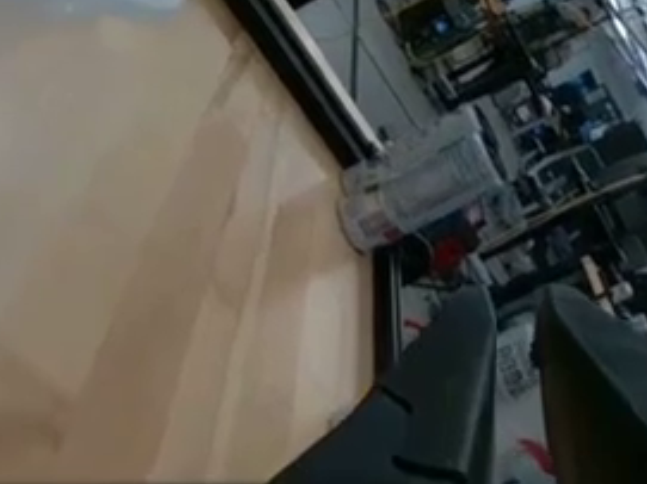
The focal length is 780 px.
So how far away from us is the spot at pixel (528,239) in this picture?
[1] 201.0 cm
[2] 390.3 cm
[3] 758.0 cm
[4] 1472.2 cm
2

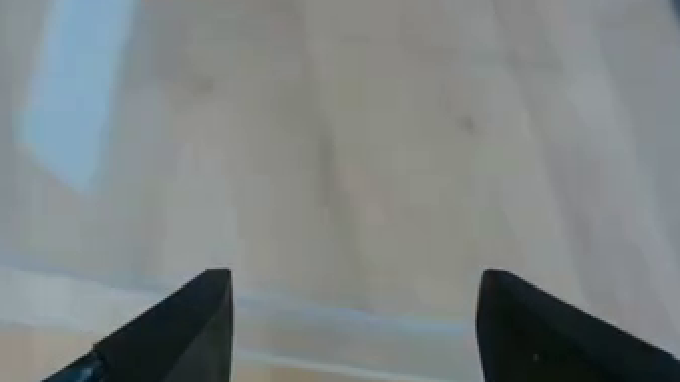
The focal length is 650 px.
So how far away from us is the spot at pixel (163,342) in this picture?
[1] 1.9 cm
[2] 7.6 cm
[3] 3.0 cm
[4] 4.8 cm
2

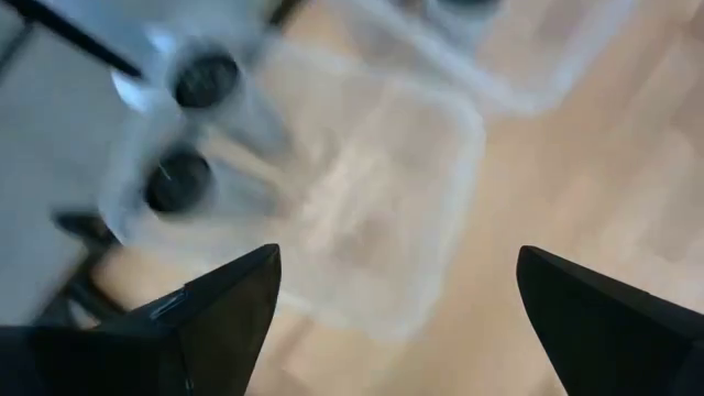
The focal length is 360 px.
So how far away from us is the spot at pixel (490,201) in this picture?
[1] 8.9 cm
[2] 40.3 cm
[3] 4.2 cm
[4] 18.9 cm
2

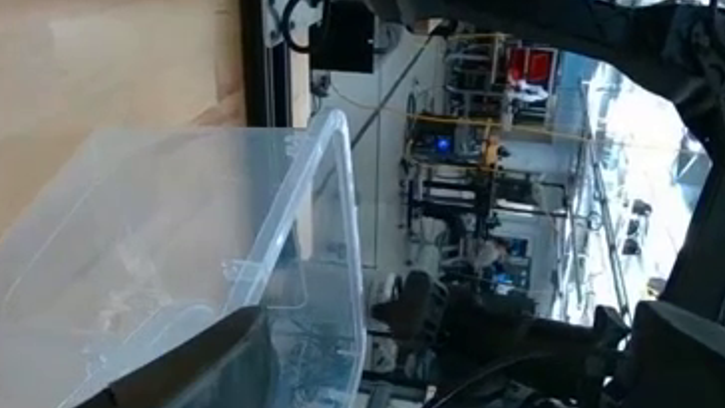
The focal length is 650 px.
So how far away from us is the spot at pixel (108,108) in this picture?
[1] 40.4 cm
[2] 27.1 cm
1

